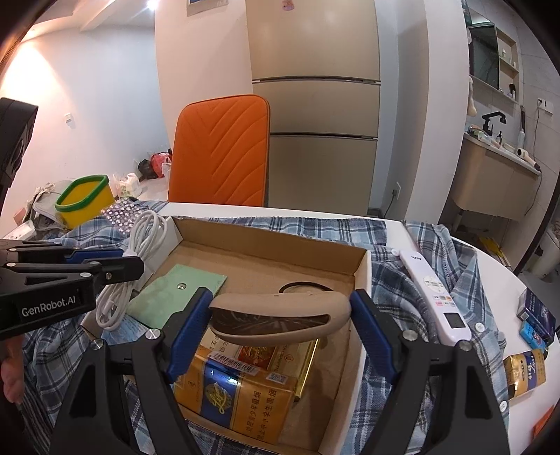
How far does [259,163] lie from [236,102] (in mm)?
171

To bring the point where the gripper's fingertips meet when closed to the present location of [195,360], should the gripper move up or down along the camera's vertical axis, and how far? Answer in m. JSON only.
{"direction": "down", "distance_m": 0.048}

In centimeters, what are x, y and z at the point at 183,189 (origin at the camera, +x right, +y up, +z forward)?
(-30.0, 14.0, 61.8)

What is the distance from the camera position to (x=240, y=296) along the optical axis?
0.356 ft

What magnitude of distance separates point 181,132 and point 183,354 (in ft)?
2.107

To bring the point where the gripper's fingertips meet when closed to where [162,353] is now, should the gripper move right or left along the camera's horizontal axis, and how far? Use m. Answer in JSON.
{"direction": "left", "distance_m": 0.045}

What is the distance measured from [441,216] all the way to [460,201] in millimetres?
513

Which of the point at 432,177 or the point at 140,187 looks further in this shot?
the point at 140,187

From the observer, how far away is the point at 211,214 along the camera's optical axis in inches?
13.52

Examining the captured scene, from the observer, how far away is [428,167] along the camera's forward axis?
0.845 m

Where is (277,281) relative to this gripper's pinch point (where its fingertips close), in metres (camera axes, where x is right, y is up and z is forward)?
(-0.002, -0.013, 0.092)

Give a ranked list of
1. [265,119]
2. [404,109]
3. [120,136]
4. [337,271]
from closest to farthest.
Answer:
1. [337,271]
2. [265,119]
3. [404,109]
4. [120,136]

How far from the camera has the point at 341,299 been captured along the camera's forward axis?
10.2cm

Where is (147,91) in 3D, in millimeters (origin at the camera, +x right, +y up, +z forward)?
(-1871, 2027, 2114)

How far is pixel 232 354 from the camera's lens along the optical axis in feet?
0.466

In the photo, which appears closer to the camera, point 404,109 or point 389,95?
point 404,109

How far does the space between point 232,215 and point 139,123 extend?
120.17 inches

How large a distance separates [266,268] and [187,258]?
10.2cm

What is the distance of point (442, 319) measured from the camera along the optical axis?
136 millimetres

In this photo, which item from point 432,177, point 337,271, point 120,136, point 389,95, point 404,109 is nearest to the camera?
point 337,271

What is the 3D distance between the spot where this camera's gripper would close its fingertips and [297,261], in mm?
104

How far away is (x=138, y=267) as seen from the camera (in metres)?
0.141

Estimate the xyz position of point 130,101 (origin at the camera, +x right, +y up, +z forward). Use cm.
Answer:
(-197.9, 177.1, 194.1)

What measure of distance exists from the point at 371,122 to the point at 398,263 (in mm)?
749

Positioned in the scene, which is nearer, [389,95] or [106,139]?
[389,95]

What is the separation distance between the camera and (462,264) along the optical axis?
19.4 centimetres

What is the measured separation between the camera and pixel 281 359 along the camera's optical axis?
139 mm
